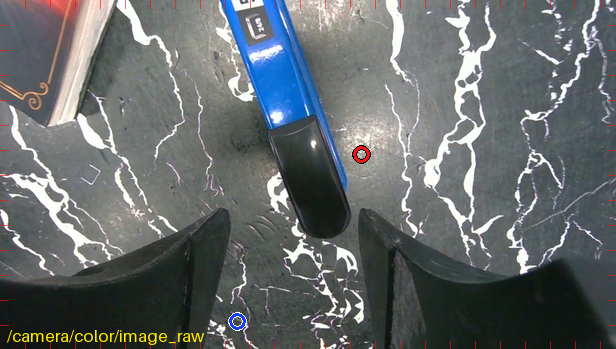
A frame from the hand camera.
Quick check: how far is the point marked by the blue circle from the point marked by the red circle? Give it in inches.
6.7
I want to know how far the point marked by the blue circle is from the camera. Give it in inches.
10.2
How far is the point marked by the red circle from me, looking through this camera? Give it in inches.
8.3
